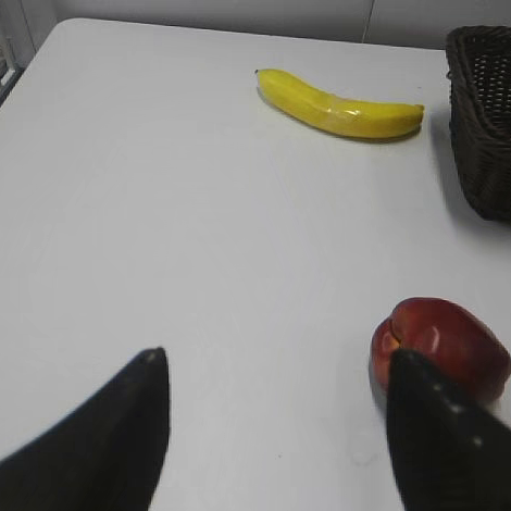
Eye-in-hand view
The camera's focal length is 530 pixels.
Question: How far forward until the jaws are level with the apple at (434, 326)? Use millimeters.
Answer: Approx. 194 millimeters.

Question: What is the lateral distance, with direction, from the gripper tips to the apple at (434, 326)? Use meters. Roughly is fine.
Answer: Probably 0.10 meters right.

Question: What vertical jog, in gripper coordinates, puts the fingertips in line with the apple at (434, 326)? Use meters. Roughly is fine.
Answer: The gripper should go 0.09 meters down.

